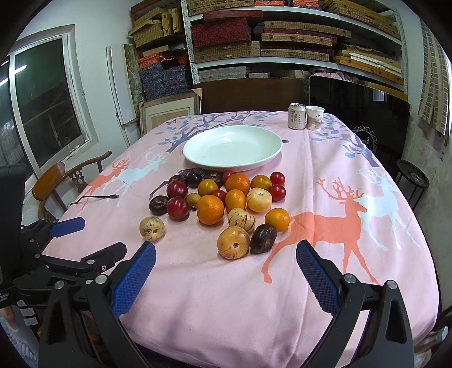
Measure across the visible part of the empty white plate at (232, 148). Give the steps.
Physical span ≈ 25.3 cm
Edges: (182, 148), (282, 148)
Span in pixels = 282 - 182 = 100 px
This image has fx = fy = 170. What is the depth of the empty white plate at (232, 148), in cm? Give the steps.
Depth = focal length * physical span / span in pixels = 170 * 25.3 / 100 = 43.0 cm
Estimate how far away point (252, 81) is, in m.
1.129
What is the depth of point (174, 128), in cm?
69.9
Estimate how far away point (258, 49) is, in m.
0.948
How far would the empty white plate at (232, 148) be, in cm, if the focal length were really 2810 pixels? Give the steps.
Depth = focal length * physical span / span in pixels = 2810 * 25.3 / 100 = 710.9 cm
